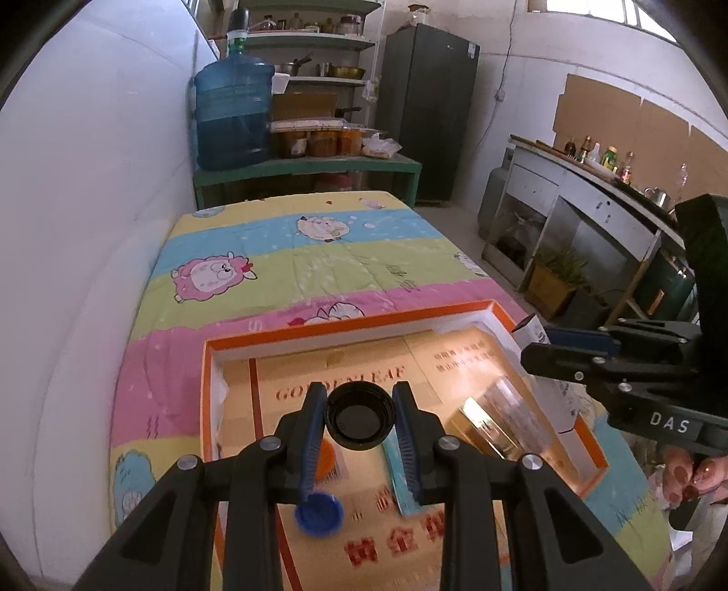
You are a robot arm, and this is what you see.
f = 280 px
Prompt: Estimate the distance between the camera and the orange-rimmed tray at (207,400).
Response: In camera coordinates, the orange-rimmed tray at (207,400) has a depth of 18.0 centimetres.

Prompt: Depth estimate for point (172,247), please.
Response: In camera coordinates, point (172,247) has a depth of 38.4 centimetres.

Prompt: is point (405,550) more distant from the lens than point (306,227)
Response: no

Prompt: Is point (349,553) less than 6 centimetres out from the lens?
Response: no

Prompt: What distance separates point (332,268) from the camera?
Response: From the viewpoint of this photo, point (332,268) is 36.2 centimetres away.

Prompt: Which object lies further away from the lens, point (546,181) or point (436,232)?
Response: For point (546,181) versus point (436,232), the deeper object is point (546,181).

Prompt: How far from the orange-rimmed tray at (207,400) is point (405,550)?
Response: The actual distance between point (405,550) and the orange-rimmed tray at (207,400) is close to 17.7 centimetres.

